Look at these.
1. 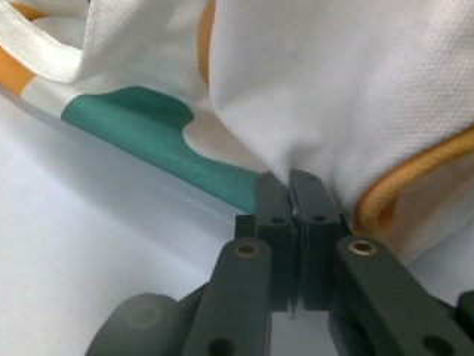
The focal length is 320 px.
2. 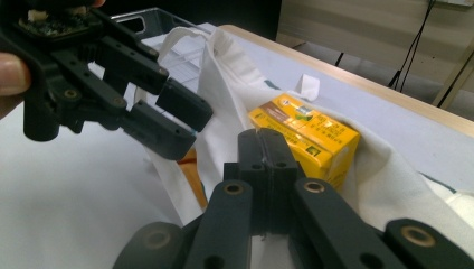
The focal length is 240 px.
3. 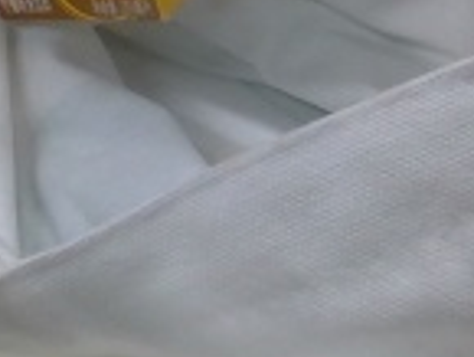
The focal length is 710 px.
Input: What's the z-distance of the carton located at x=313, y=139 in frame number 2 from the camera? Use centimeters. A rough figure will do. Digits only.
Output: 14
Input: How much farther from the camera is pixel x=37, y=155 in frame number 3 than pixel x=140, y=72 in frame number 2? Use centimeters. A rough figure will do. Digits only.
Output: 8
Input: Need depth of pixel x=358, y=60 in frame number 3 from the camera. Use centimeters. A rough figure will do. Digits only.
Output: 24
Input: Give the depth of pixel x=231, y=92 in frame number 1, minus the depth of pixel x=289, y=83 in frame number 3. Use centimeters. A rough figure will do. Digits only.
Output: -16
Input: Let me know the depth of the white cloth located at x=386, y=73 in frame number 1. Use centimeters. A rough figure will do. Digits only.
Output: 8
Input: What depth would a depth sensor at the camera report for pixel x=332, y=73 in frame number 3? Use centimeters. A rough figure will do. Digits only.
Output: 25
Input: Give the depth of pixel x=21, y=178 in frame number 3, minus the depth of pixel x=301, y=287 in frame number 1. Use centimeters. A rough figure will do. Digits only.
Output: 16
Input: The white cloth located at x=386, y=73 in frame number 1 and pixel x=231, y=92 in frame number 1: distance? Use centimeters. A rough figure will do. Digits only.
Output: 4
